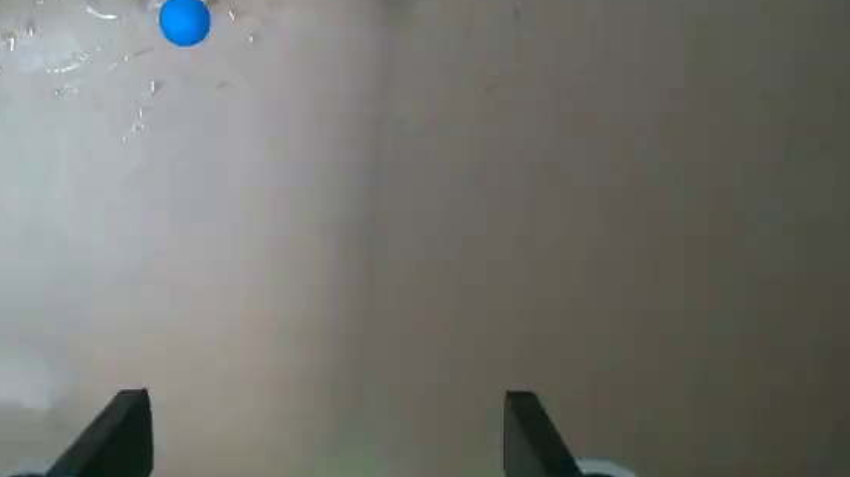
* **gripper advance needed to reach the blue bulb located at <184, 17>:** 25.2cm
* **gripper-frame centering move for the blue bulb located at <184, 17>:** left by 11.1cm and up by 13.9cm
